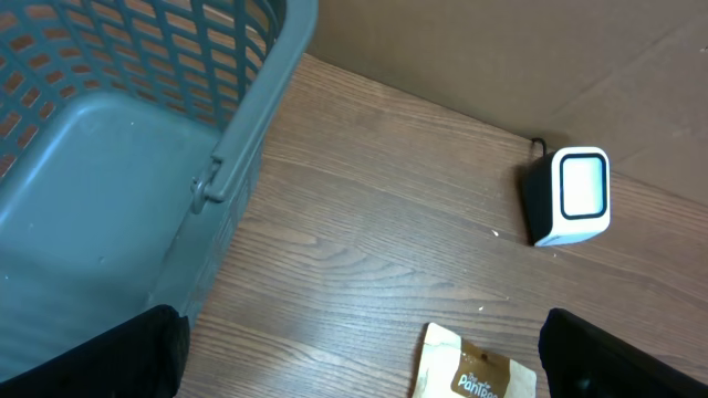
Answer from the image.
### How much farther forward along the approach axis is the tan bag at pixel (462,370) than the fingertips? [mm] A rough figure will do.
231

### How much farther forward along the approach axis is the grey basket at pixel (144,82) than the fingertips? [mm] A rough figure will do.
340

### what sideways move puts the gripper in line with the tan bag? [mm] A rough figure will do.
right: 131

### In the gripper's frame, where vertically is the tan bag compared with the gripper's line of pointing? [mm] A rough figure will do.
down: 309

